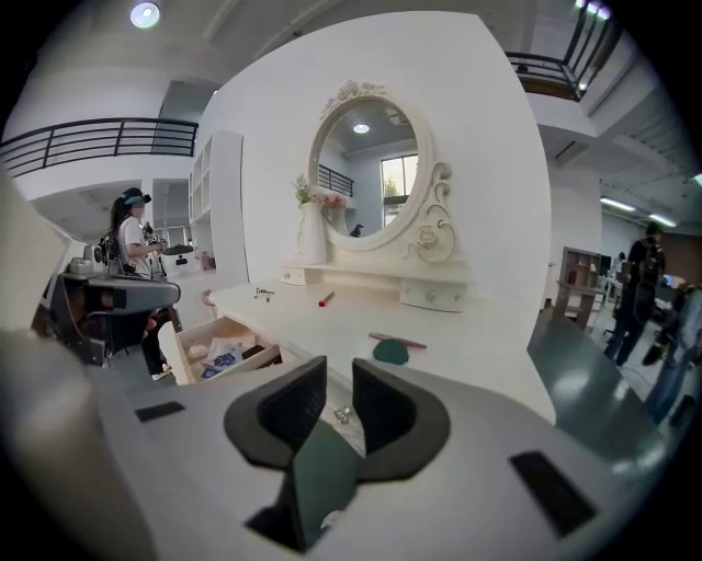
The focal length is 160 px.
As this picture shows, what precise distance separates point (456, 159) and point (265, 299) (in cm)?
75.4

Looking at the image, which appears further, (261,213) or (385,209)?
(261,213)

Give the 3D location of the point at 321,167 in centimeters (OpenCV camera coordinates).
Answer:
(-10.0, -51.2, 66.2)

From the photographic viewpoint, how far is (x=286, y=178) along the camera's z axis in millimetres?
764

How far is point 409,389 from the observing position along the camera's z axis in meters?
0.063

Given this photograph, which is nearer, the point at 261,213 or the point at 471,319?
the point at 471,319

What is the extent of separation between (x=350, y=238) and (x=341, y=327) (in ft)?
1.238

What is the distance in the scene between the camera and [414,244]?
0.499 metres

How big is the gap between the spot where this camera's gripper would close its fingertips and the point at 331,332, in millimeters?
225

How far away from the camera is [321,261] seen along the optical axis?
2.094 ft

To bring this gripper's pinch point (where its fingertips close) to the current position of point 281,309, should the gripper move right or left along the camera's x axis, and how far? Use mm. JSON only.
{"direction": "left", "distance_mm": 168}

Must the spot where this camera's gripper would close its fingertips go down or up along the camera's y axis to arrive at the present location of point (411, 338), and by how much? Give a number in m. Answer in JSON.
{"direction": "down", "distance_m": 0.056}

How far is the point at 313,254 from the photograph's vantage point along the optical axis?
2.046ft

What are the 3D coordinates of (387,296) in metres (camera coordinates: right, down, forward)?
(0.138, 0.052, 0.510)

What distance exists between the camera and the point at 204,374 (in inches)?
13.03

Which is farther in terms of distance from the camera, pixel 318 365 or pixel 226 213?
pixel 226 213

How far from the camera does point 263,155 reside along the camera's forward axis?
33.26 inches

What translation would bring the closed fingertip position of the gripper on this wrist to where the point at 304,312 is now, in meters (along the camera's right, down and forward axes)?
(-0.096, 0.033, 0.312)

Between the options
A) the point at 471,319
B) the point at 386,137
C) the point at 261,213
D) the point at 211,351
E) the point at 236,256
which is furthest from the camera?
the point at 236,256

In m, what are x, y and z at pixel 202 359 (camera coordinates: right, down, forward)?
(-0.430, 0.244, 0.381)

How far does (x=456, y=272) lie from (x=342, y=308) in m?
0.356

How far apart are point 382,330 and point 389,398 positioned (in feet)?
0.877

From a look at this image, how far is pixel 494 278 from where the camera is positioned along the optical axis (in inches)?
15.68

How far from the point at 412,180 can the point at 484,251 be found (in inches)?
12.55

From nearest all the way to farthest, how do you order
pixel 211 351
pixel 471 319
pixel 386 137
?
pixel 471 319 < pixel 211 351 < pixel 386 137

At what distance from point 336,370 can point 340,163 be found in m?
0.737

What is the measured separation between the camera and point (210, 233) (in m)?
1.341
